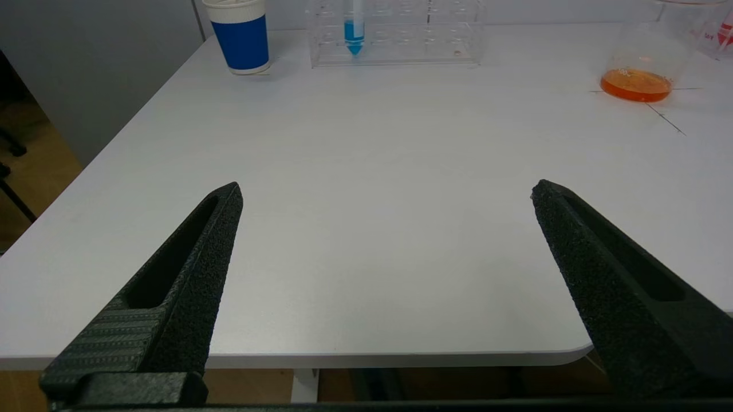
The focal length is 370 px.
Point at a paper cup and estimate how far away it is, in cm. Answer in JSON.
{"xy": [237, 47], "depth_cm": 48.8}
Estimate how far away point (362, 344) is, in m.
0.22
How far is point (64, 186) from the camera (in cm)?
161.4
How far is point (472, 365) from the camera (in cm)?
21.7
